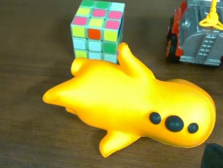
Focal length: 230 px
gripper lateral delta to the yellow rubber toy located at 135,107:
3 cm to the right.
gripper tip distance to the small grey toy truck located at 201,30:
18 cm.
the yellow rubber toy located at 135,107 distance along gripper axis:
9 cm.
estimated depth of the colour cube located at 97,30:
25 cm.
